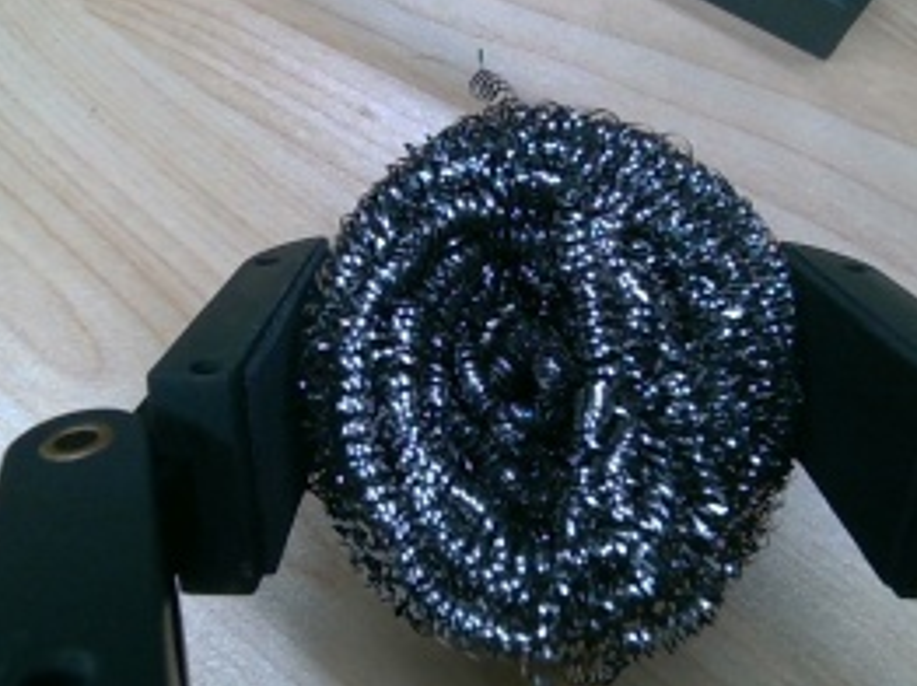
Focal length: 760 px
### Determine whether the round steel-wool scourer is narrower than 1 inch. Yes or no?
No

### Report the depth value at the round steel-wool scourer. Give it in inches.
3.2

